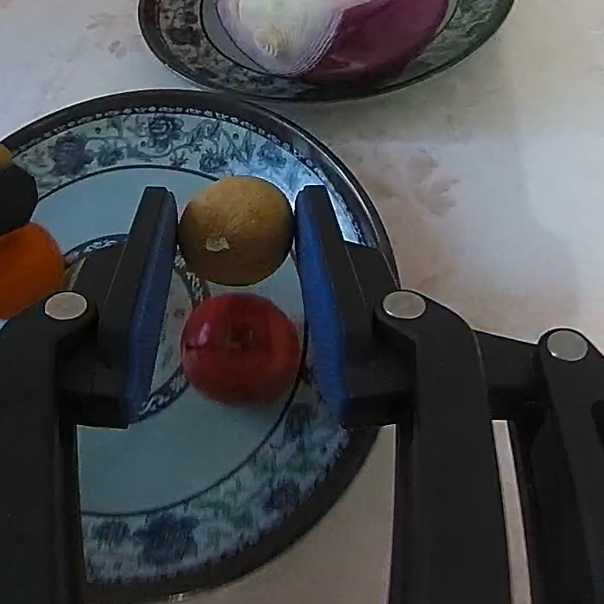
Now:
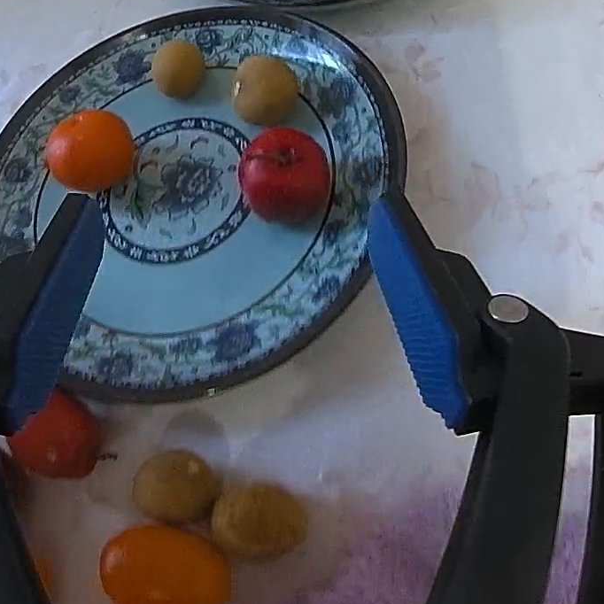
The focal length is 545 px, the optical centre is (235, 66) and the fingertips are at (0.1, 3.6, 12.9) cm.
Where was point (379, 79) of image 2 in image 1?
[369, 212]
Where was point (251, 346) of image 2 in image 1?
[185, 551]
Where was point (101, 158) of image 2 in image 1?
[21, 276]
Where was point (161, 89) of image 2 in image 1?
[102, 190]
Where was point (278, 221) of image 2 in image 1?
[227, 403]
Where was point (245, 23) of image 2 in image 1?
[210, 115]
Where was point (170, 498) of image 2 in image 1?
out of view
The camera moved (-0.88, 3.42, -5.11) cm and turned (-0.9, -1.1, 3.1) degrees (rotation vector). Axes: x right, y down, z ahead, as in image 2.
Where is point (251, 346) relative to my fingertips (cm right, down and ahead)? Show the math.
In image 1: (185, 551)
Lens distortion: too large to triangulate
Depth ≈ 14.6 cm
Right of the camera ≈ 0.5 cm
Down from the camera ≈ 8.3 cm
From the fingertips = (right, down, depth) - fingertips = (0.5, 8.3, 14.6) - (0.1, 3.6, 12.9) = (0.4, 4.7, 1.7) cm
Between the fingers? no
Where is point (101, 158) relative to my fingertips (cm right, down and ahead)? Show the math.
In image 1: (21, 276)
Lens distortion: too large to triangulate
Depth ≈ 19.9 cm
Right of the camera ≈ -5.1 cm
Down from the camera ≈ 3.5 cm
From the fingertips = (right, down, depth) - fingertips = (-5.1, 3.5, 19.9) - (0.1, 3.6, 12.9) = (-5.2, -0.1, 7.0) cm
Between the fingers? no
